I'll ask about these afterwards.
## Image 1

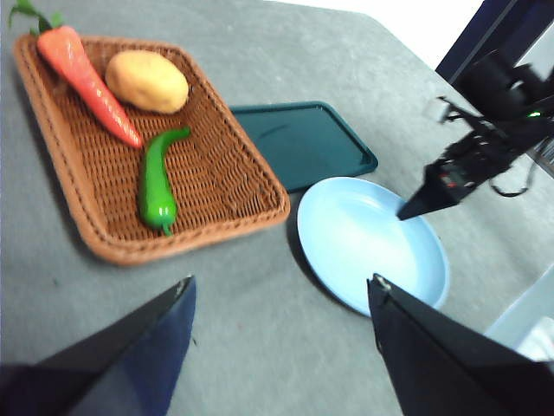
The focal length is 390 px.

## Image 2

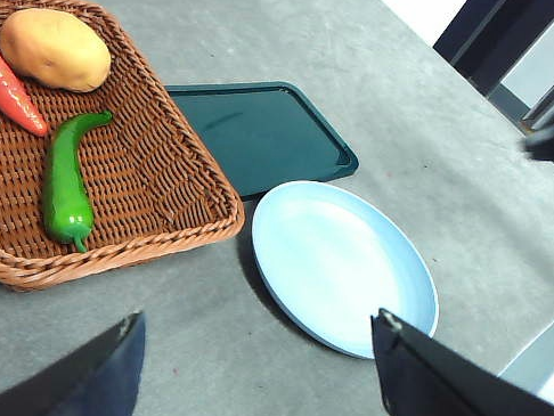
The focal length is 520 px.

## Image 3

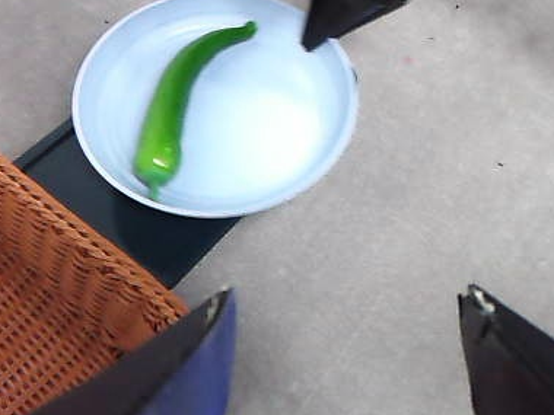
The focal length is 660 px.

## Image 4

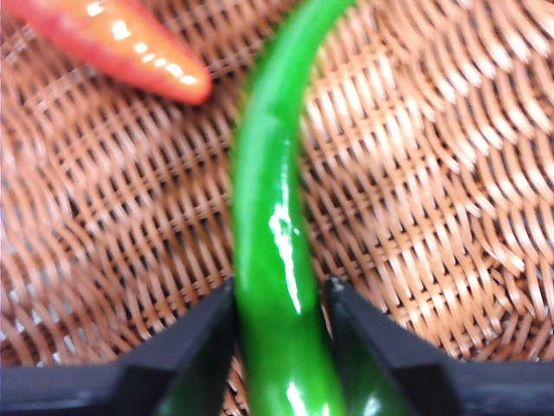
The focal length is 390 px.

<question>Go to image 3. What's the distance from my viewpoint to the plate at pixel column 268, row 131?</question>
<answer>Relative to the camera, the plate at pixel column 268, row 131 sits at a depth of 54.5 centimetres.</answer>
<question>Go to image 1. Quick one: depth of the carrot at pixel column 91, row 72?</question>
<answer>The carrot at pixel column 91, row 72 is at a depth of 40.4 centimetres.</answer>
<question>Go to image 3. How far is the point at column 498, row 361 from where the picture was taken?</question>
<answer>The camera is separated from the point at column 498, row 361 by 10.7 centimetres.</answer>
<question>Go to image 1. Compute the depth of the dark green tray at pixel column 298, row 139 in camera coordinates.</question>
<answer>The dark green tray at pixel column 298, row 139 appears at a camera distance of 58.9 centimetres.</answer>
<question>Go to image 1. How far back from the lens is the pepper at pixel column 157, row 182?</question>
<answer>The distance from the camera to the pepper at pixel column 157, row 182 is 37.7 centimetres.</answer>
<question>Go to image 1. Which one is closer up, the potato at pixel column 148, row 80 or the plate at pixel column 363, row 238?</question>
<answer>Between the plate at pixel column 363, row 238 and the potato at pixel column 148, row 80, the nearer to the camera turns out to be the potato.</answer>
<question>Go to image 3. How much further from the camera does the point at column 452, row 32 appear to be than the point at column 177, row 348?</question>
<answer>Along the viewing axis, the point at column 452, row 32 lies beyond the point at column 177, row 348 by 50.5 centimetres.</answer>
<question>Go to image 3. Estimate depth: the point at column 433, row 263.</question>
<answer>The z-distance from the camera to the point at column 433, row 263 is 48.9 centimetres.</answer>
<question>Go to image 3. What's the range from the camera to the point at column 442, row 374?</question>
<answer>Relative to the camera, the point at column 442, row 374 sits at a depth of 44.8 centimetres.</answer>
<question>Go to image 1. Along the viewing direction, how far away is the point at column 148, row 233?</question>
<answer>The point at column 148, row 233 is at a depth of 37.1 centimetres.</answer>
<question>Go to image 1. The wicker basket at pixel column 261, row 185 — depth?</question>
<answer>The range from the camera to the wicker basket at pixel column 261, row 185 is 41.6 centimetres.</answer>
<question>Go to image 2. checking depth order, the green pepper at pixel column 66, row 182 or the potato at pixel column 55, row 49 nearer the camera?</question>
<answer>When the green pepper at pixel column 66, row 182 and the potato at pixel column 55, row 49 are compared by distance to the camera, the closer is the green pepper.</answer>
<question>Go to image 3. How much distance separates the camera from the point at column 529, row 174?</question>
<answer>Seen from the camera, the point at column 529, row 174 lies at a depth of 52.9 centimetres.</answer>
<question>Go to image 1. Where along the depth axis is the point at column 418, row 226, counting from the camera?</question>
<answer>The distance between the lens and the point at column 418, row 226 is 54.0 centimetres.</answer>
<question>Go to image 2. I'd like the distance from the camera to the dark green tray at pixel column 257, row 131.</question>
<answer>In camera coordinates, the dark green tray at pixel column 257, row 131 has a depth of 59.6 centimetres.</answer>
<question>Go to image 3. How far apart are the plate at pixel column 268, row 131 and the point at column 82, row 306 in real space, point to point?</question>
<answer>The real-world distance between the plate at pixel column 268, row 131 and the point at column 82, row 306 is approximately 19.6 centimetres.</answer>
